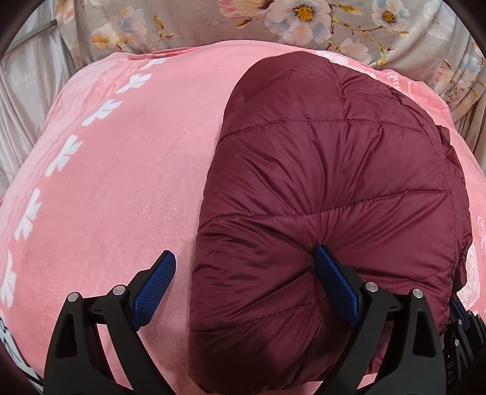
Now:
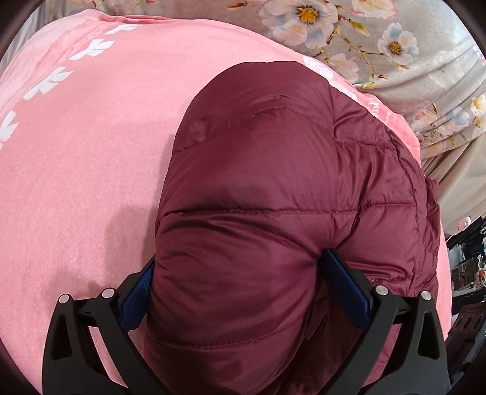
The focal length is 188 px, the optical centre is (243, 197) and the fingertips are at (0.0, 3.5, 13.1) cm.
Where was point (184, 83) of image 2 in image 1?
[220, 94]
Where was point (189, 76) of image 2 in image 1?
[223, 88]
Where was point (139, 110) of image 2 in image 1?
[189, 122]
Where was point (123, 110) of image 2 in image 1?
[176, 124]
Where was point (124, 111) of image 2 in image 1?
[176, 124]
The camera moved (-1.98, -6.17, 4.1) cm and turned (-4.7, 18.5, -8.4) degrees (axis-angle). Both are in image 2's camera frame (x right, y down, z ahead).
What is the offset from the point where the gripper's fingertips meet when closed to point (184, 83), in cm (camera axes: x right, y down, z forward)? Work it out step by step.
Match in image 1: (220, 94)
Lens distortion: too large to triangulate
Estimated depth ~ 22.6 cm
Right of the camera ~ -8.5 cm
Down from the camera ~ -16.6 cm
From the fingertips = (right, down, depth) - fingertips = (-8.5, -16.6, 22.6) - (0.0, 3.5, 13.1) = (-8.5, -20.1, 9.5) cm
Would closing now pinch that exact spot? no
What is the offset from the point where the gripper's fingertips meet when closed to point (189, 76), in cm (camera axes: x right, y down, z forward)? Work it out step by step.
Match in image 1: (223, 88)
Lens distortion: too large to triangulate
Estimated depth ~ 23.9 cm
Right of the camera ~ -8.3 cm
Down from the camera ~ -18.9 cm
From the fingertips = (right, down, depth) - fingertips = (-8.3, -18.9, 23.9) - (0.0, 3.5, 13.1) = (-8.3, -22.4, 10.8) cm
Would closing now pinch that exact spot? no
